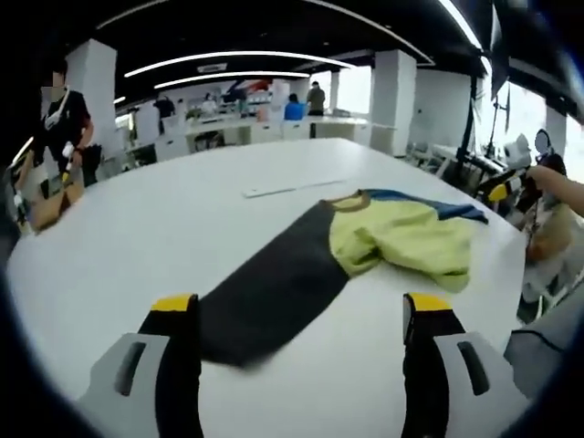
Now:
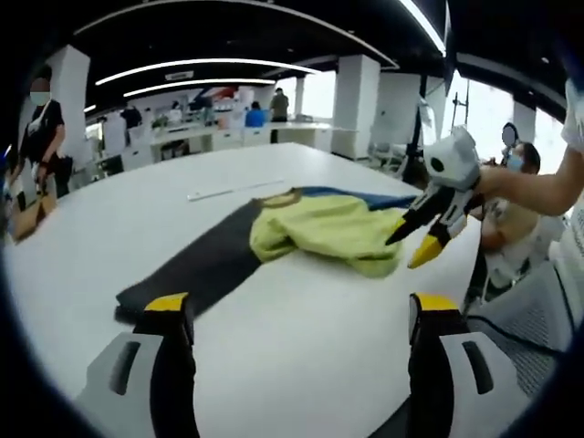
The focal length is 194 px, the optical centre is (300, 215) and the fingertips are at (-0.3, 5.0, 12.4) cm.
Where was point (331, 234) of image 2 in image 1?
[419, 247]
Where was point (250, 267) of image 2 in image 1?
[339, 283]
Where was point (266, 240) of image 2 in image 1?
[355, 252]
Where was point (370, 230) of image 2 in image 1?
[452, 243]
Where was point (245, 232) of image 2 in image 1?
[323, 239]
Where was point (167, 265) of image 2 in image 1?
[237, 276]
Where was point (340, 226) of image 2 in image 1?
[423, 238]
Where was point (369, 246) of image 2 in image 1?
[453, 261]
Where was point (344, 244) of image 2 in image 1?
[432, 258]
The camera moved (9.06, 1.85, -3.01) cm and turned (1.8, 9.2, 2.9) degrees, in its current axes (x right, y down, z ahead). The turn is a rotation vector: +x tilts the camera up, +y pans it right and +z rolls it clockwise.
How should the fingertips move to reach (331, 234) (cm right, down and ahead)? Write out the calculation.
Same point in image 1: (419, 247)
Lens distortion: too large to triangulate
Estimated depth ≈ 32.4 cm
Right of the camera ≈ 5.3 cm
Down from the camera ≈ 3.3 cm
Offset = (right, down, depth) − fingertips = (5.3, 3.3, 32.4) − (-0.3, 5.0, 12.4) = (5.6, -1.7, 20.0) cm
Between the fingers? no
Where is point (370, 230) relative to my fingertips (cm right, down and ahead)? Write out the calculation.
Same point in image 1: (452, 243)
Lens distortion: too large to triangulate
Estimated depth ≈ 35.0 cm
Right of the camera ≈ 13.2 cm
Down from the camera ≈ 2.8 cm
Offset = (right, down, depth) − fingertips = (13.2, 2.8, 35.0) − (-0.3, 5.0, 12.4) = (13.5, -2.2, 22.6) cm
Between the fingers? no
